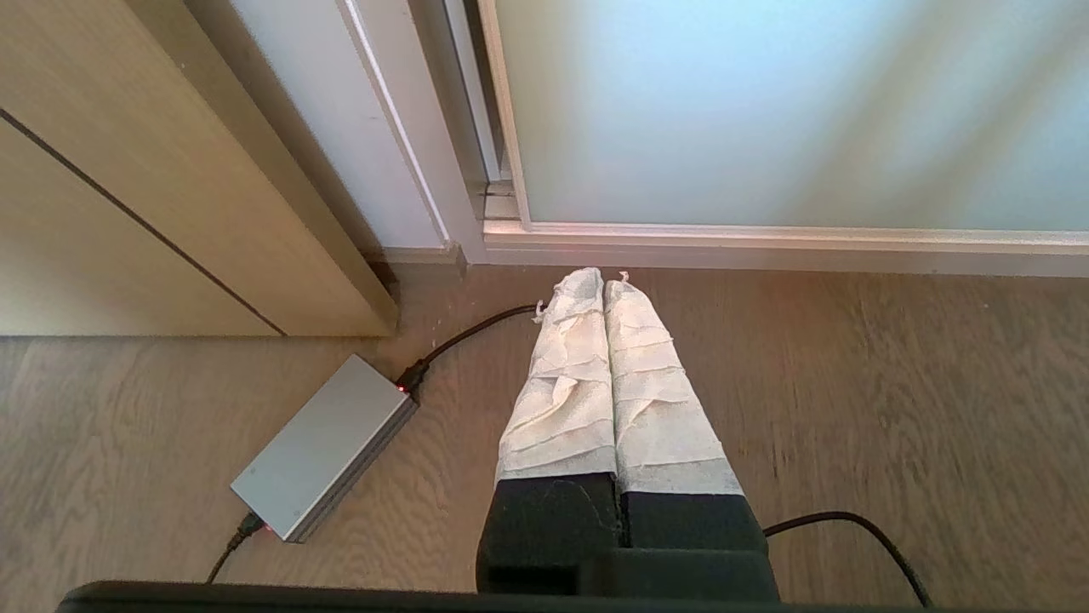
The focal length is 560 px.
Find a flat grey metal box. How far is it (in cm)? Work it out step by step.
Pixel: (327, 446)
Edge pixels: (261, 519), (390, 380)
Size in pixels = √((390 - 261)² + (519 - 380)²) = 190 px
Physical size ≈ 21.5 cm
Distance = focal length × physical size / size in pixels = 560 × 21.5 / 190 = 63.4 cm
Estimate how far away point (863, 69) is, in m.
0.508
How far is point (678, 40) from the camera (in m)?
0.486
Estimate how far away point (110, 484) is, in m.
0.719
